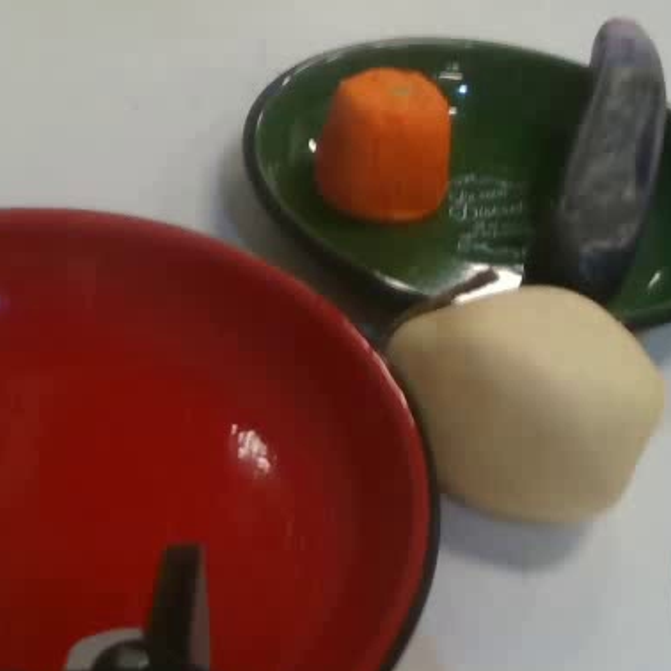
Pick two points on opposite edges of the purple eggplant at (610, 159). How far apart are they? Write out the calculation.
True size ≈ 3.8 cm
Opposite edges: (570, 147), (658, 175)
Size in pixels = √((658 − 570)² + (175 − 147)²) = 92 px
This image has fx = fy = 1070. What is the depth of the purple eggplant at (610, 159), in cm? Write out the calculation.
Distance from the camera = focal length × true size / size in pixels = 1070 × 3.8 / 92 = 44.2 cm
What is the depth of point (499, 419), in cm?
32.4
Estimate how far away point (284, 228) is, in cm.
43.3
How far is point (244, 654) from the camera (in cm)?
31.1
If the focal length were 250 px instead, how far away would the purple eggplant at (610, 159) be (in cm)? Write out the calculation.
Distance from the camera = focal length × true size / size in pixels = 250 × 3.8 / 92 = 10.3 cm
